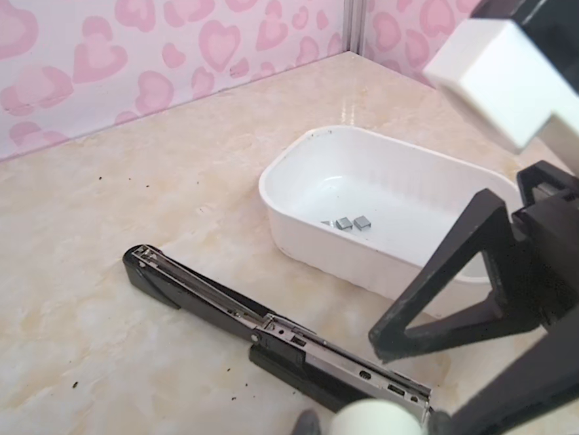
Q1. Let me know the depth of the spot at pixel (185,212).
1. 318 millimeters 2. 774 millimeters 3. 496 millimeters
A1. 3

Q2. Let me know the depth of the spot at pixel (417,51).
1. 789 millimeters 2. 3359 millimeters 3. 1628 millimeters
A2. 1

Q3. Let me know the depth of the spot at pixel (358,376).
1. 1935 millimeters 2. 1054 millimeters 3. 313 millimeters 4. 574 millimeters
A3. 3

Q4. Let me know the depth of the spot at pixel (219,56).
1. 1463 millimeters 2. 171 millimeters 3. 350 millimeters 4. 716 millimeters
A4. 4

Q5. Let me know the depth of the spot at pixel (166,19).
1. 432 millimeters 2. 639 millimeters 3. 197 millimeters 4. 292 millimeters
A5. 2

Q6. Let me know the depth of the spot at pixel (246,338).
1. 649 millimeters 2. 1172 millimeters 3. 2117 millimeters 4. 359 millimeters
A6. 4

